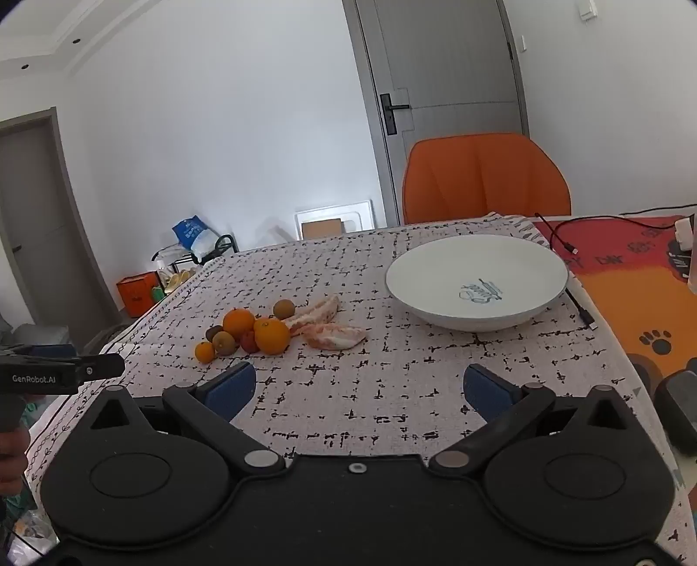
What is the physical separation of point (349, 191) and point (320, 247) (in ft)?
4.232

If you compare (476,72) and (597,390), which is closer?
(597,390)

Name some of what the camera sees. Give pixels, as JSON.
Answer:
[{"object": "orange paw-print mat", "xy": [645, 283]}, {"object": "black cable", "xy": [583, 312]}]

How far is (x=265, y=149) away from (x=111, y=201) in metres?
1.472

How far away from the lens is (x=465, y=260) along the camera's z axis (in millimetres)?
411

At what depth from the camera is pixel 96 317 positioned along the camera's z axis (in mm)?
2128

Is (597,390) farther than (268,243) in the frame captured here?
No

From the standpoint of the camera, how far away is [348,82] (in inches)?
59.63

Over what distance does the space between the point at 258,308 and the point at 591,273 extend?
1.498ft

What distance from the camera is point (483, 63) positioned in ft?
4.427

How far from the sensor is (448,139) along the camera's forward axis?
825 mm

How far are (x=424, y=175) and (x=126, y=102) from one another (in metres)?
2.290

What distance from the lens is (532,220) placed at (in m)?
0.529

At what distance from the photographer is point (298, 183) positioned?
1.827 metres

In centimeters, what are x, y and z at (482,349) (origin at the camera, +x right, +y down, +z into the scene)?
(11.4, 5.7, 27.9)

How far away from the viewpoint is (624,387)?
0.603ft

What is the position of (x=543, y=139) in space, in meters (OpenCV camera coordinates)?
(0.934, -0.749, 1.329)

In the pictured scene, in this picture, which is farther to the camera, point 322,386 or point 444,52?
point 444,52
